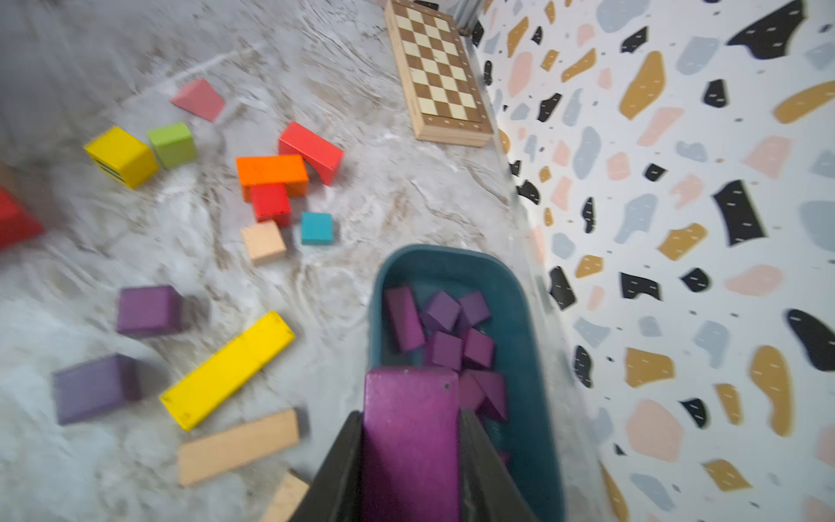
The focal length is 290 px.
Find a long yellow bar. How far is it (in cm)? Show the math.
Position in the image: (207, 386)
Edges: (215, 353), (242, 385)
Span in the image = sqrt((242 - 215)**2 + (385 - 353)**2) = 42 px
Physical span ~ 3.0 cm
Depth = focal length * physical span / span in the image = 290 * 3.0 / 42 = 20.7 cm
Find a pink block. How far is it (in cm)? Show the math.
Position in the image: (198, 98)
Edges: (190, 111), (213, 88)
Span in the image = sqrt((213 - 190)**2 + (111 - 88)**2) = 33 px
Physical span ~ 3.2 cm
Depth = focal length * physical span / span in the image = 290 * 3.2 / 33 = 28.1 cm
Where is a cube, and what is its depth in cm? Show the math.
Position in the image: (94, 386)
Edges: (88, 361), (103, 412)
Span in the image = sqrt((103 - 88)**2 + (412 - 361)**2) = 53 px
Physical span ~ 3.1 cm
Depth = focal length * physical span / span in the image = 290 * 3.1 / 53 = 17.0 cm
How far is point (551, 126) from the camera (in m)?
0.43
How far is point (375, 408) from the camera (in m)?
0.09
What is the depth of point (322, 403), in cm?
25.1
